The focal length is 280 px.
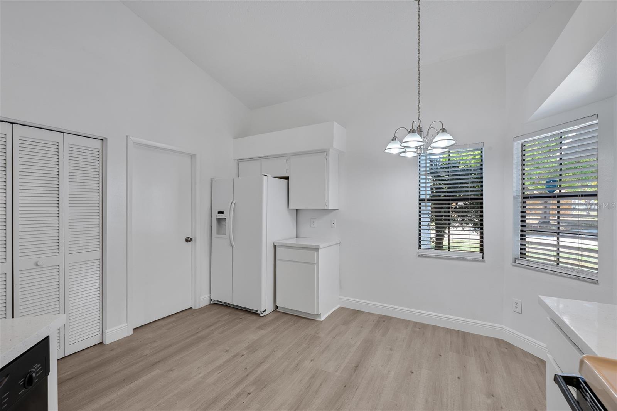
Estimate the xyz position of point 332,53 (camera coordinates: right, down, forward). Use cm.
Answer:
(28, -174, 315)

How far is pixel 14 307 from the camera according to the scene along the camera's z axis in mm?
2189

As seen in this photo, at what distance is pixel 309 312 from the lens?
329cm

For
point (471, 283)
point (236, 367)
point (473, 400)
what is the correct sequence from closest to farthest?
1. point (473, 400)
2. point (236, 367)
3. point (471, 283)

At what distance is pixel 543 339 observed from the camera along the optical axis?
2404 mm

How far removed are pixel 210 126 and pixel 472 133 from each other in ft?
10.6

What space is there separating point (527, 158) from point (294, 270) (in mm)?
2691

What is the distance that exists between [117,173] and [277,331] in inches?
91.7

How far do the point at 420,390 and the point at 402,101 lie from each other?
2.95 metres

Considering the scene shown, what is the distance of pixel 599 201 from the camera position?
6.66 ft

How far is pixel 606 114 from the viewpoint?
6.45 ft

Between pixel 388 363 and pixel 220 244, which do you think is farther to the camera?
pixel 220 244

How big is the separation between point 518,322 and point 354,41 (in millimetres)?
3265

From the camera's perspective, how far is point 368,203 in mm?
3535

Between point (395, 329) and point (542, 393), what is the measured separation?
128cm

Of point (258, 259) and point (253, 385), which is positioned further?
point (258, 259)

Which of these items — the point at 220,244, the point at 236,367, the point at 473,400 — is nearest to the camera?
the point at 473,400

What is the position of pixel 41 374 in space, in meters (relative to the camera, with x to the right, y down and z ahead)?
(-1.02, 0.64, 1.05)

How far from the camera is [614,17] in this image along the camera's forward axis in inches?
46.6

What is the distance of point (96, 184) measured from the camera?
2.68 meters

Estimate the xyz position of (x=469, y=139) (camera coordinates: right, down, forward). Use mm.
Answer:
(1723, -711, 2959)

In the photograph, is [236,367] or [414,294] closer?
[236,367]

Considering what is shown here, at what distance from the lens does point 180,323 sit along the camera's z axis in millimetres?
3180
